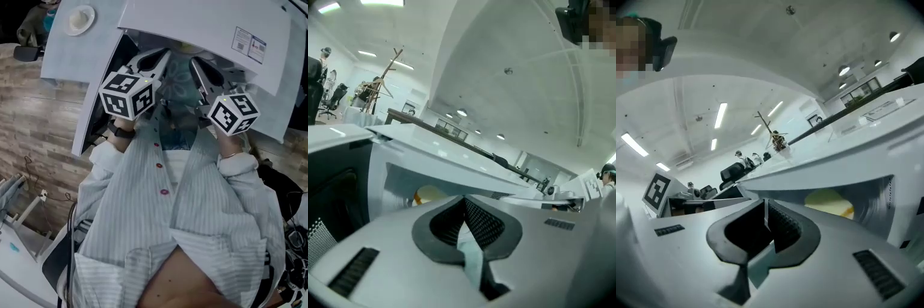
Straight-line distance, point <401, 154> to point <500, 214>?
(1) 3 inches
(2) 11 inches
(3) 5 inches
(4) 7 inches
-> 3
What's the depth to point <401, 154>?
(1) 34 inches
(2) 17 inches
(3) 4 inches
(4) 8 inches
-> 3
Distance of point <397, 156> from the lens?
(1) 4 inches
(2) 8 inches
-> 1
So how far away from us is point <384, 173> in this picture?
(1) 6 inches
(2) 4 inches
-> 2
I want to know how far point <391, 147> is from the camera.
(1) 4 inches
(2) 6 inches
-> 1
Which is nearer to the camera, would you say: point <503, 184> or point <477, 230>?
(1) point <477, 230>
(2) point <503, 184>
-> 1
